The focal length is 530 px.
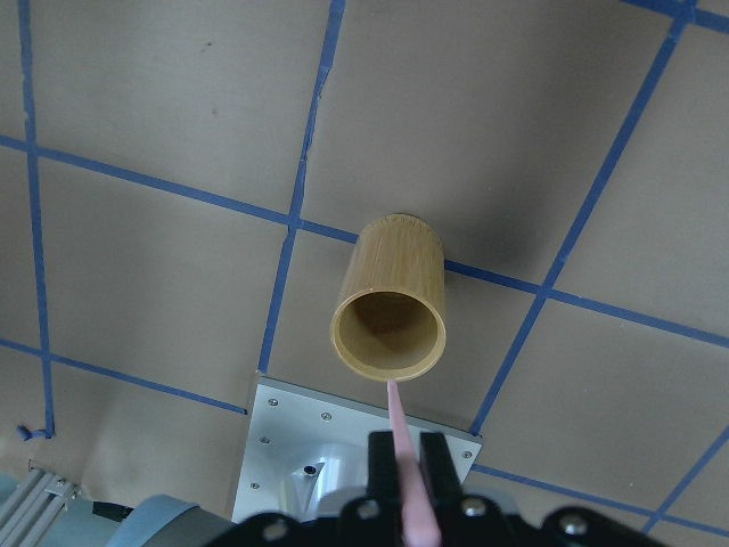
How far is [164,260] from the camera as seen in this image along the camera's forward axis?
514 mm

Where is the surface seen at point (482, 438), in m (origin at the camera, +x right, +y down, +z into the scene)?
(0.126, 0.179, 0.577)

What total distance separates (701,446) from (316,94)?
51.9cm

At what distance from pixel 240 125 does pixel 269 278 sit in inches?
5.73

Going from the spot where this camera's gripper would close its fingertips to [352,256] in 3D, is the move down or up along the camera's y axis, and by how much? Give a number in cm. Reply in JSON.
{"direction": "up", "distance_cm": 7.2}

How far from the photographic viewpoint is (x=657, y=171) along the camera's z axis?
419mm

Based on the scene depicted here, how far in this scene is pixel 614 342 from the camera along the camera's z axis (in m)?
0.50

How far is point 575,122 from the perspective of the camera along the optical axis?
40.8cm

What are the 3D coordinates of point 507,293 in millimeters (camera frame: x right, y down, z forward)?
(129, 18, 487)

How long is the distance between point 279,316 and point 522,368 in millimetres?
247

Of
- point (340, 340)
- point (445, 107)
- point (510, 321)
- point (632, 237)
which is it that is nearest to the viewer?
point (340, 340)

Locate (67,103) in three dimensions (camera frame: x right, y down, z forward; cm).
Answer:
(-25.5, -14.5, 45.0)

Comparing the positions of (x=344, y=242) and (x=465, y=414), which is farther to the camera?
(x=465, y=414)

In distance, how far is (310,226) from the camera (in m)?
0.48

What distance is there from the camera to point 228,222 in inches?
19.16

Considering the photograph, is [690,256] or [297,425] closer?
[690,256]

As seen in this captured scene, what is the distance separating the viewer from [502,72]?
39.7 centimetres

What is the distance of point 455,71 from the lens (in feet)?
1.32

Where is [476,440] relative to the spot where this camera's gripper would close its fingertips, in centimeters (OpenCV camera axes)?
(10.7, 12.2, 41.2)

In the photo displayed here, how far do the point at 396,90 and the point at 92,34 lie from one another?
0.808 ft

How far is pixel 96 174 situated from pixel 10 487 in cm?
49.0

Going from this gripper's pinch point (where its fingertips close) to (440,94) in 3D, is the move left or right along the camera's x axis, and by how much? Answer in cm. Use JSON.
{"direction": "right", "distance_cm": 4.5}

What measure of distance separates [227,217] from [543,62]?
29.3cm

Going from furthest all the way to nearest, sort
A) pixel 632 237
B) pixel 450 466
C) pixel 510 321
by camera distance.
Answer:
pixel 510 321 > pixel 632 237 > pixel 450 466

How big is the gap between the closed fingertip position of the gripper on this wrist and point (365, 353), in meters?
0.24

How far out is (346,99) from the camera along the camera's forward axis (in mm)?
421

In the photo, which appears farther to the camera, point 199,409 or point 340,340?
point 199,409
